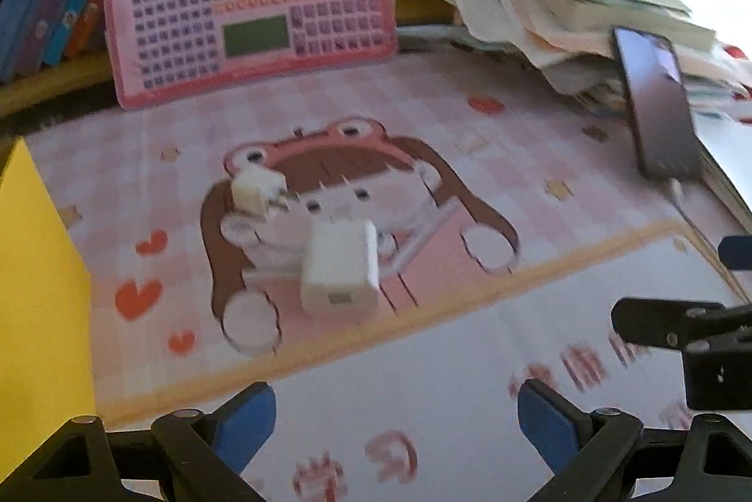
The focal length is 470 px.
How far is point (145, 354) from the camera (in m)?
0.24
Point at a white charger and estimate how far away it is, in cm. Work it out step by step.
Location: (339, 268)
Opposite edges: (340, 221), (340, 316)
Apparent span = 316 - 221 = 95 px
Actual span ~ 5.6 cm
Depth = focal length * actual span / apparent span = 470 * 5.6 / 95 = 27.7 cm
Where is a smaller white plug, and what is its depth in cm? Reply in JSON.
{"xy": [254, 187], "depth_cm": 30.2}
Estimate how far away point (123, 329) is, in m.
0.25
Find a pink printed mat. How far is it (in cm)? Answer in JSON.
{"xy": [461, 345], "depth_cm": 25.9}
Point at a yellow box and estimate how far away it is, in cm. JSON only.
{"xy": [20, 318], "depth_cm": 15.3}
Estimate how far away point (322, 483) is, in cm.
20.3
